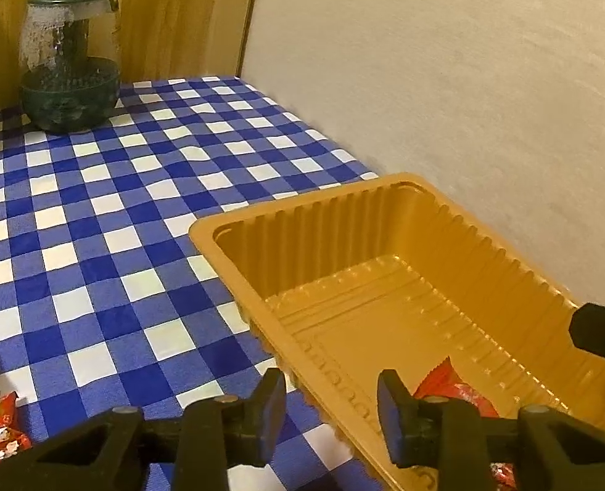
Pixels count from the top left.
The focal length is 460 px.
What's the camera depth reading for pixel <168, 200>?
A: 0.404 m
B: 0.227 m
C: 0.127 m
D: 0.072 m
A
What's the camera depth reading for pixel <264, 89>?
A: 0.320 m
B: 0.657 m
B
What's the camera depth reading for pixel <259, 374>?
A: 0.279 m
B: 0.533 m
A
What's the camera depth reading for pixel <422, 435>?
A: 0.010 m
B: 0.045 m
C: 0.094 m
D: 0.022 m
C
What's the camera depth reading for pixel <469, 438>?
A: 0.024 m
B: 0.043 m
C: 0.079 m
C
What's the camera depth reading for pixel <427, 311>?
A: 0.348 m
B: 0.144 m
C: 0.541 m
D: 0.224 m
A
What's the distance from my viewpoint to pixel <324, 294>?
A: 0.158 m
B: 0.343 m
B
